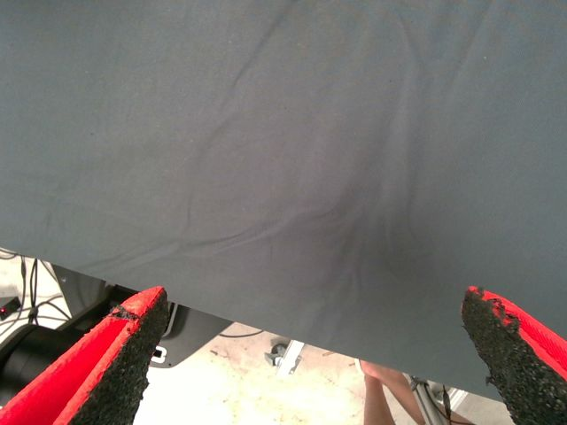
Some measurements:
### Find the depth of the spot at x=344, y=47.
25.7cm

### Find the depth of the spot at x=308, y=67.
26.2cm

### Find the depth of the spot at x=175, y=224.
29.9cm

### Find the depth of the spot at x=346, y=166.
28.5cm

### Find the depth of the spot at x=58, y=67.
26.1cm

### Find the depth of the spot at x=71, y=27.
25.3cm

